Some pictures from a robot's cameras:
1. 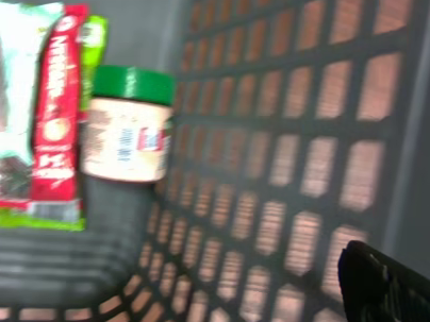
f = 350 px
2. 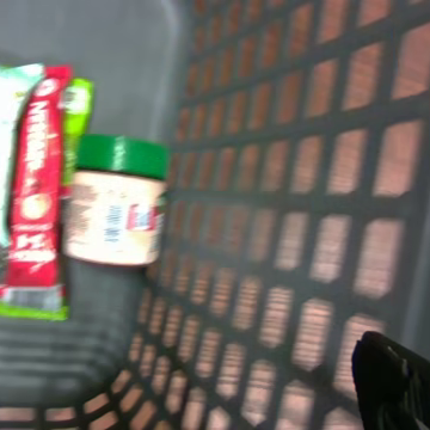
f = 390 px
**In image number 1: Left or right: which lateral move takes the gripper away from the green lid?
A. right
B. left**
A.

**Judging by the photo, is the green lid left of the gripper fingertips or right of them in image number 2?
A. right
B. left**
B.

